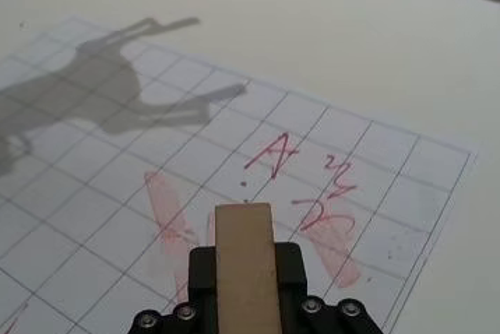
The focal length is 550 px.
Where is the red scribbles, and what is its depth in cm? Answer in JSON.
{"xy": [282, 155], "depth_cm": 27.3}
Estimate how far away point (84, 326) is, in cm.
21.5
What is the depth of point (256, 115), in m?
0.296
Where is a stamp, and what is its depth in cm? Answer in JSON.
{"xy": [245, 274], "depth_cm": 15.3}
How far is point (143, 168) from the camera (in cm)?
27.2
